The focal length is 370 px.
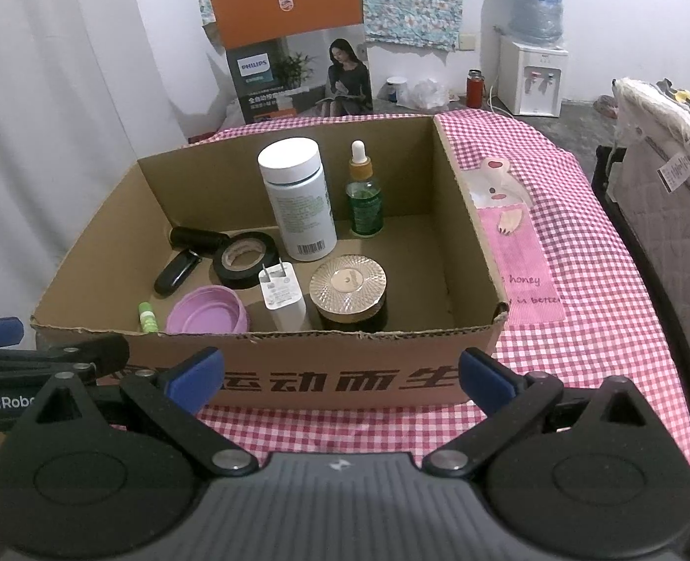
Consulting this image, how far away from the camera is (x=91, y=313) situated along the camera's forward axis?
26.3 centimetres

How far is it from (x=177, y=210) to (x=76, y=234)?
1061 mm

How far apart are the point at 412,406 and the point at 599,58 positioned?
7.048ft

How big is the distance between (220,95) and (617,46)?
2.177 metres

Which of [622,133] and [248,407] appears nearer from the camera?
[248,407]

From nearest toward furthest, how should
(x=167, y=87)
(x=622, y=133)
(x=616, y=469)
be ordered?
(x=616, y=469)
(x=622, y=133)
(x=167, y=87)

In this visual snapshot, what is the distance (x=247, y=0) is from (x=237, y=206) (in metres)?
0.889

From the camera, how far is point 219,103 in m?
1.617

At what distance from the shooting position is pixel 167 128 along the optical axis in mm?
1306

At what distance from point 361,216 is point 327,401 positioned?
183mm

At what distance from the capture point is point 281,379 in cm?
20.9

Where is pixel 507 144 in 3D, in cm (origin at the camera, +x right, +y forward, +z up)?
(22.5, 45.0, 18.7)

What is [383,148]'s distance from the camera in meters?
0.328

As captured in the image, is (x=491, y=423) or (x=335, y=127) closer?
(x=491, y=423)

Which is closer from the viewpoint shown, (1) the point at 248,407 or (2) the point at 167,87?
(1) the point at 248,407

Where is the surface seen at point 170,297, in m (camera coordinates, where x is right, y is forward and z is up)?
(-0.179, 0.349, -0.019)

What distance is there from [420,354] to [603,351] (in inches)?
7.52

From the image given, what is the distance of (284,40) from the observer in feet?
3.129

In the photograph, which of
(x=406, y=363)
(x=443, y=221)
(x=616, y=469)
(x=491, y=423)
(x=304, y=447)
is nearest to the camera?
(x=616, y=469)

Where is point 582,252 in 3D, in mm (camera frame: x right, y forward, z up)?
(237, 311, 26)

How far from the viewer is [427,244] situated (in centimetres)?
35.2

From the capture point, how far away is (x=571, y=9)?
1.187m

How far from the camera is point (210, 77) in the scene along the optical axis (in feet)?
5.012
